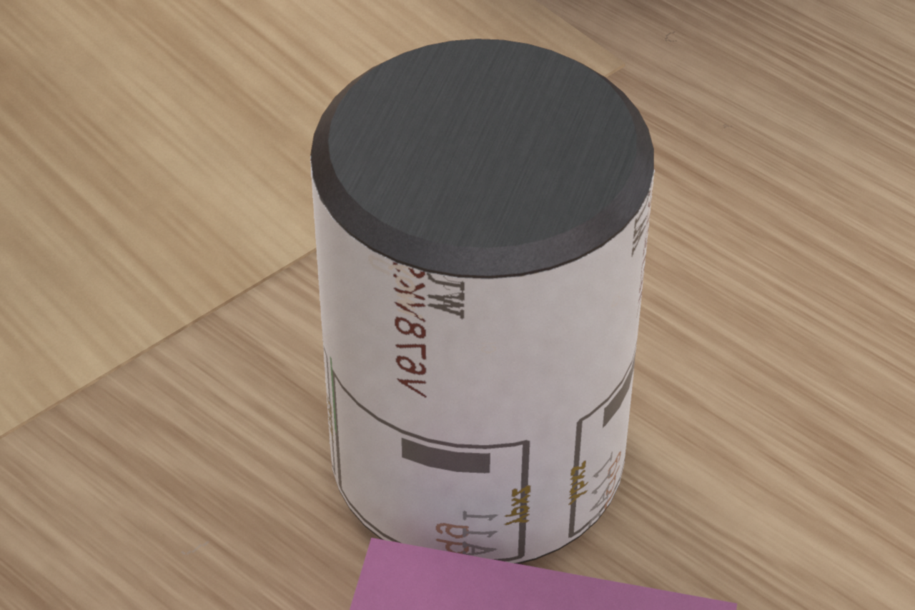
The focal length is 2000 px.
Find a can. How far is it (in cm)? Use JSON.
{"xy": [480, 293], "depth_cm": 40.9}
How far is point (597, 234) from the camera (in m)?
0.411
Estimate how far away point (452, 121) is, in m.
0.431
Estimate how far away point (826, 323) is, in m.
0.540
